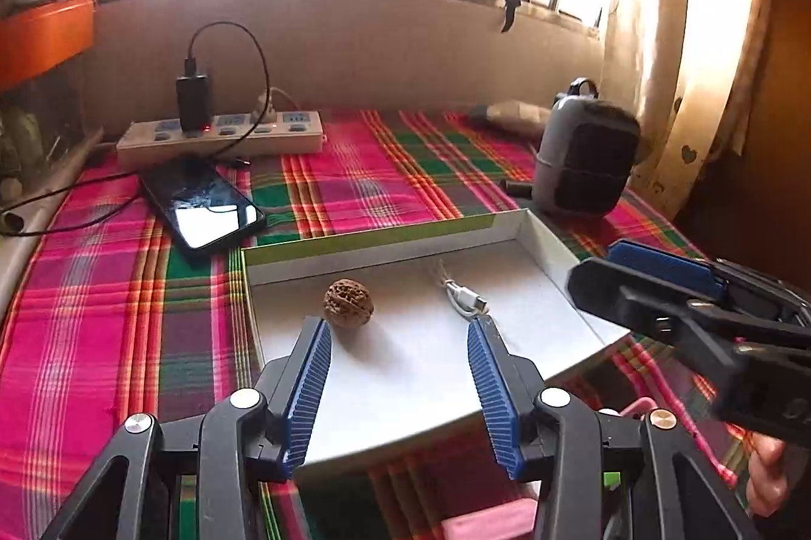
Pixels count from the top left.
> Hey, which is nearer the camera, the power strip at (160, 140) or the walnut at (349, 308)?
walnut
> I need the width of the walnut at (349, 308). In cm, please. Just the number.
3.1
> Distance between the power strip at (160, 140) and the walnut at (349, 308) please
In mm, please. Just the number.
316
